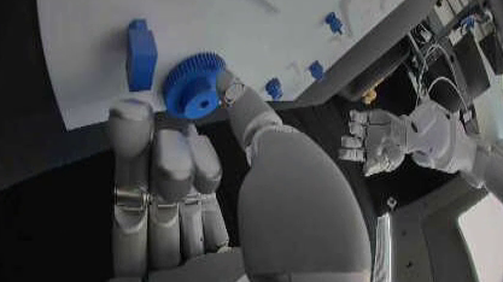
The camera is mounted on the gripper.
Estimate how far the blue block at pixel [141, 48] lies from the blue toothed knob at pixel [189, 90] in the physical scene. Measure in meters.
Straight line: 0.061 meters.

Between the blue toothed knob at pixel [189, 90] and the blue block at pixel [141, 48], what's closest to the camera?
The blue block sits closer.

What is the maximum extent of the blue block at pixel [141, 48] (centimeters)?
Looks like 3.2 centimeters.

